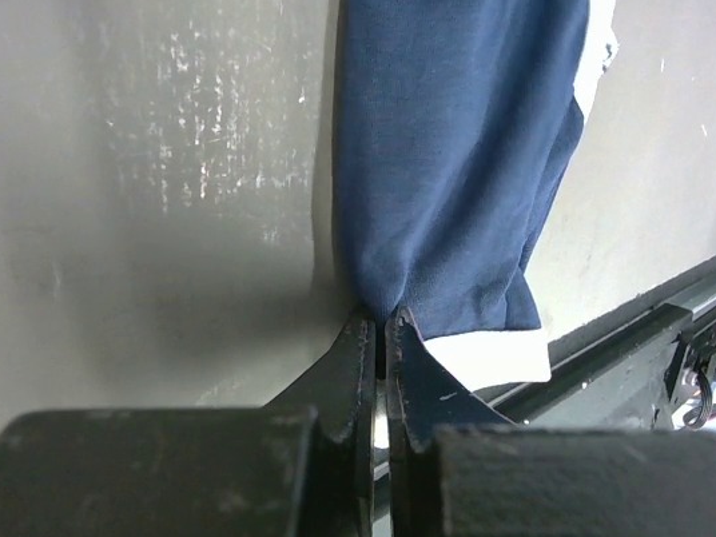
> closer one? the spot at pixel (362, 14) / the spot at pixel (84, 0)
the spot at pixel (84, 0)
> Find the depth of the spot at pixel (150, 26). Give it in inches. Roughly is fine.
4 in
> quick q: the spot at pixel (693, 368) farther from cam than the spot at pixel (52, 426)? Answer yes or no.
yes
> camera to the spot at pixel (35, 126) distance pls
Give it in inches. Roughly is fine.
3 in
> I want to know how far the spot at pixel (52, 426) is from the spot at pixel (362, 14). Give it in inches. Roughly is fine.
4 in
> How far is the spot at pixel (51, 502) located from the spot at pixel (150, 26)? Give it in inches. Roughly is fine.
3 in
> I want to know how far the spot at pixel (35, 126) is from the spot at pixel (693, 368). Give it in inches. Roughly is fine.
17 in
